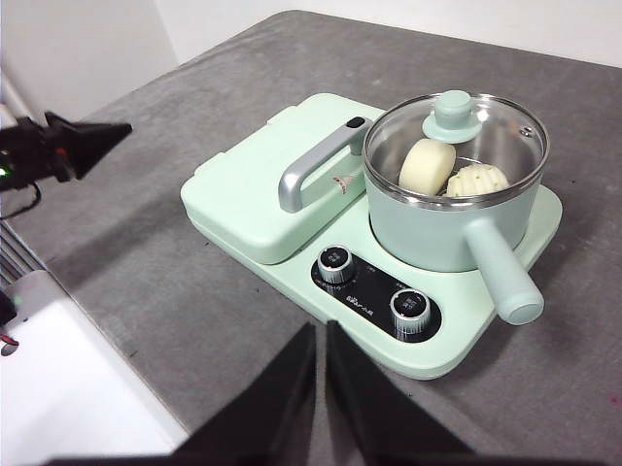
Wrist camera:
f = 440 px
the buns at (428, 166) depth (cm): 40.9
extra camera distance the surface at (28, 244) compared to the surface at (142, 366) (cm): 16.3
the surface at (172, 232)/the surface at (335, 240) closer to camera: surface at (335, 240)
farther of the surface at (336, 284) and the surface at (467, 224): surface at (336, 284)
